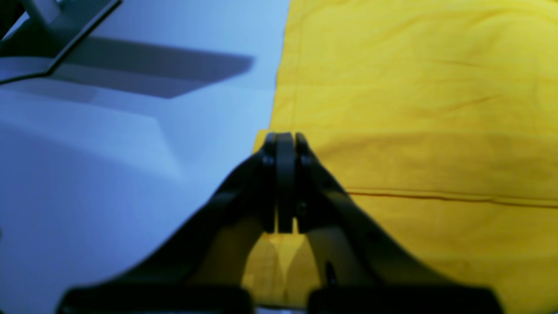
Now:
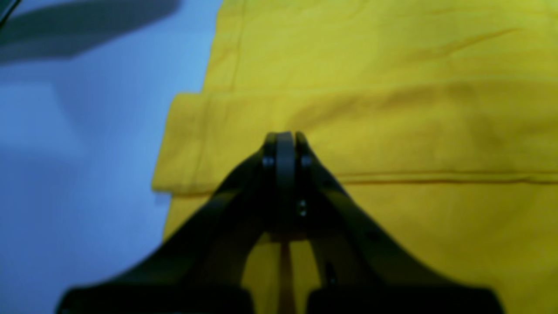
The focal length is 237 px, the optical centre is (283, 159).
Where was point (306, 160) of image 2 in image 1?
on the gripper
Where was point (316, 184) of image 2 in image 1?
on the gripper
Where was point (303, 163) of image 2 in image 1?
on the gripper
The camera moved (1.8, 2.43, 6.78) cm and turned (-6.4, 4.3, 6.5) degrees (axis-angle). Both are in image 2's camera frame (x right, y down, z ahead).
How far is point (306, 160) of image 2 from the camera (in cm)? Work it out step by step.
In image 1: it moves with the camera, so can't triangulate
Depth by eye ~ 9.7 cm
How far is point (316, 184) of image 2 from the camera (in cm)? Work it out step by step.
In image 1: it moves with the camera, so can't triangulate
Depth by eye ~ 8.5 cm
